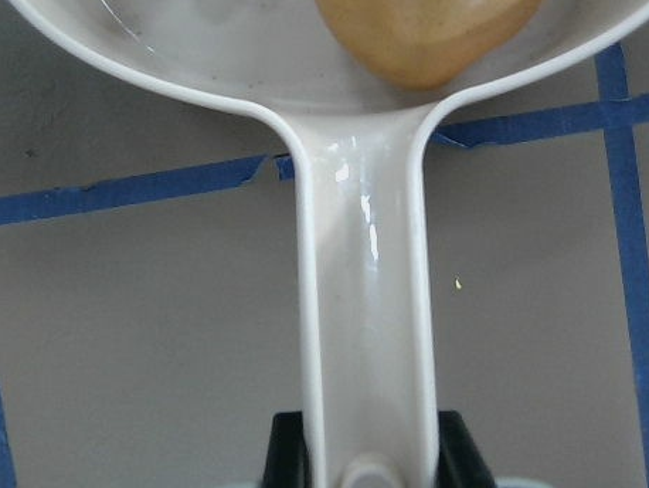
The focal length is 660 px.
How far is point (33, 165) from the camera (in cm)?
23.7
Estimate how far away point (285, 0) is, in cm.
21.6
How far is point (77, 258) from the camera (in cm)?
23.9
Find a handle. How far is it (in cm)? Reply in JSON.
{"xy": [369, 407], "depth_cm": 14.4}
